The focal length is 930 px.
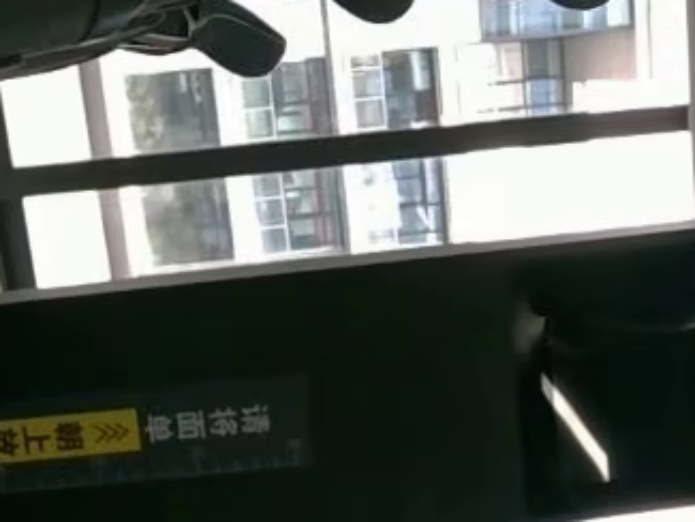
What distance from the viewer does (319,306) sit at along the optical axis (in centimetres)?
41.1

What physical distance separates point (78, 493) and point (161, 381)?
2.56 inches

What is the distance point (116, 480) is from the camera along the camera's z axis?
0.423 meters

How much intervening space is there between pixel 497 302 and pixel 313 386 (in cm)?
9.1

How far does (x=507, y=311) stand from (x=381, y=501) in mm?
105

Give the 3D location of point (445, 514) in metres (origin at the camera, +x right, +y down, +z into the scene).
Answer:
(0.046, 0.117, 0.423)

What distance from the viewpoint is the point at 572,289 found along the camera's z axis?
0.410m

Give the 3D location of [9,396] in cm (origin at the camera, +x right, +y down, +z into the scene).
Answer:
(-15.0, 6.1, 41.9)

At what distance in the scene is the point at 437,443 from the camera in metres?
0.419

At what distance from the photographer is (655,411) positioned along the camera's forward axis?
0.417 m

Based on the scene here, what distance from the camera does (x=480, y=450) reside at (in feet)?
1.374

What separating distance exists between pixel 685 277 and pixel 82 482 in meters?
0.289

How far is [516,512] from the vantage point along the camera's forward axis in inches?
16.65

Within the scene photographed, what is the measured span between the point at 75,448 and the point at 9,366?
4.7 centimetres

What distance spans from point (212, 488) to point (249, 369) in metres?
0.058

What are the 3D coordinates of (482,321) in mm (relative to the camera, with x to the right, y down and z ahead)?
(61, 27, 412)

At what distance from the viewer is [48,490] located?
16.70 inches

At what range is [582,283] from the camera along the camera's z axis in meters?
0.410
